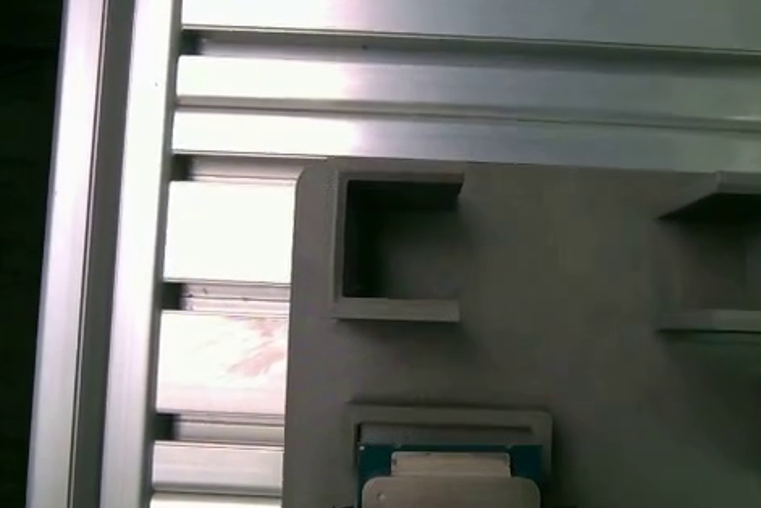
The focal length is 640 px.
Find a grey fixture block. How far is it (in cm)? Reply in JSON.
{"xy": [753, 248], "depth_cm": 18.2}
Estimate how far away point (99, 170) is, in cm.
19.5
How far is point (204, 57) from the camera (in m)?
0.199
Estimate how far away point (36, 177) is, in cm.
102.2
